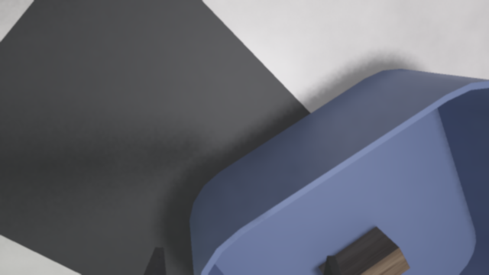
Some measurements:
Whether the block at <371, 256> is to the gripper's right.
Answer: yes
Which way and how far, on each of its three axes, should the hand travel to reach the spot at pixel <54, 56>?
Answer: About 135 mm to the left, 77 mm up and 106 mm forward.
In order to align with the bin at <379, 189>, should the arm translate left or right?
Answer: That's right.
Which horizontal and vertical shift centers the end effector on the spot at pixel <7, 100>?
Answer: Slide 169 mm to the left and 48 mm up.
